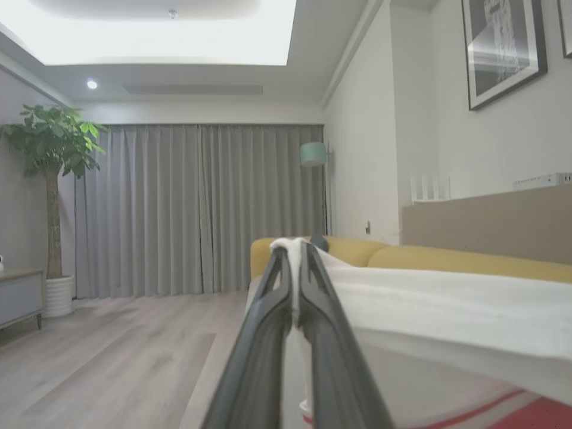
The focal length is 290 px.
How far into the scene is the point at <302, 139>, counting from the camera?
I'd estimate 372.6 centimetres.
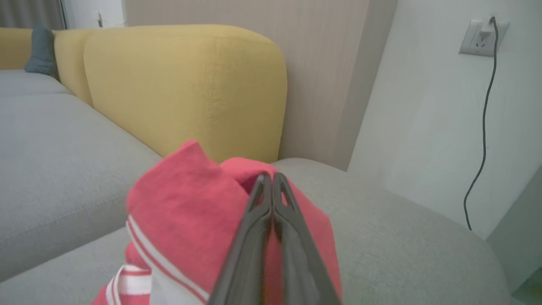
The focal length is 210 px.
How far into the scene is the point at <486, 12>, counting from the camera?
I'd estimate 49.4 centimetres.
